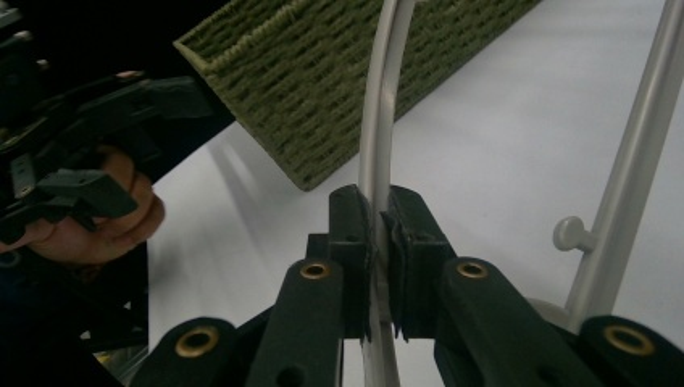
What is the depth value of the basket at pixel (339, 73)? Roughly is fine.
10 inches
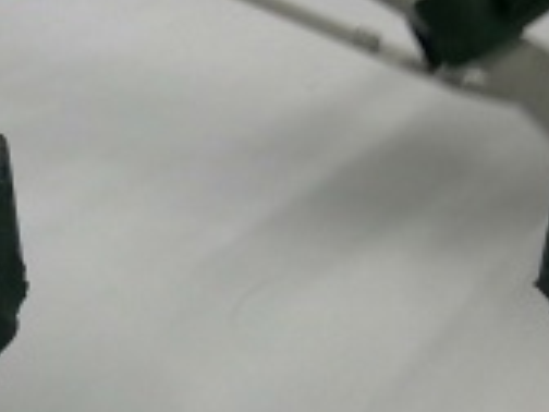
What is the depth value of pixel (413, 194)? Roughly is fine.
11 inches
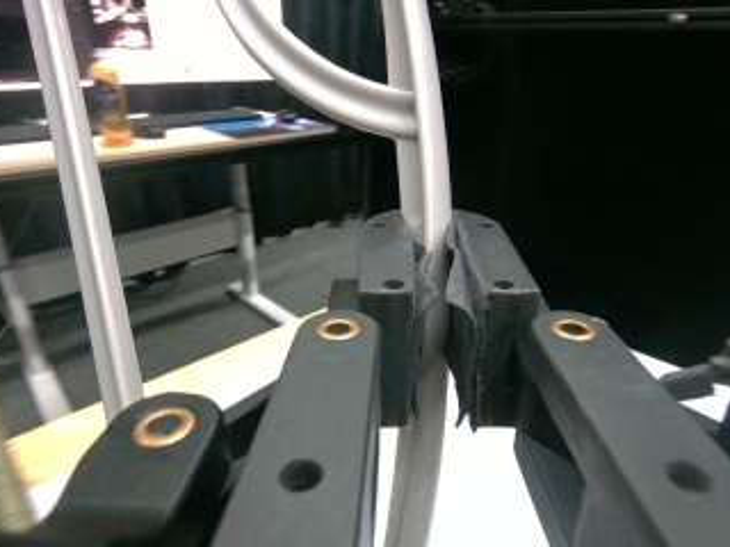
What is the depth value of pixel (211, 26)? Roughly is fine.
63 inches
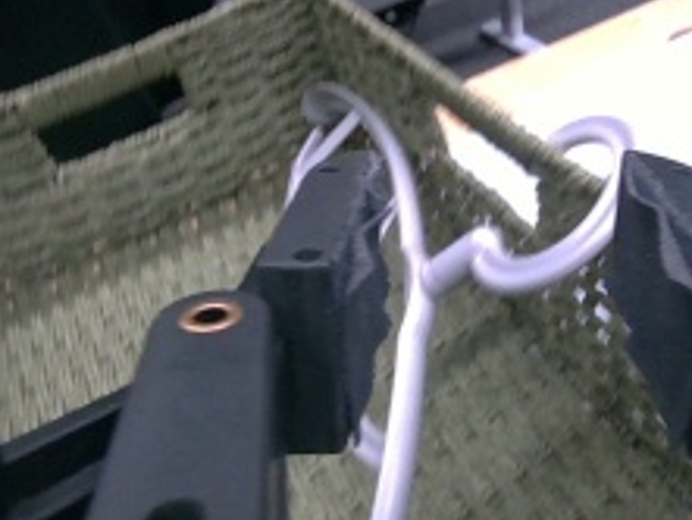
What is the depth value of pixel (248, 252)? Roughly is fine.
16 inches
